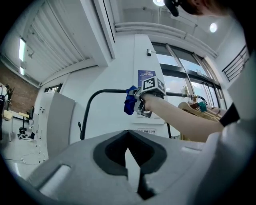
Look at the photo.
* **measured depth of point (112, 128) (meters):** 0.75
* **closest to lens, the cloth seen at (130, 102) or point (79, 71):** cloth seen at (130, 102)
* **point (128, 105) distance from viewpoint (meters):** 0.35
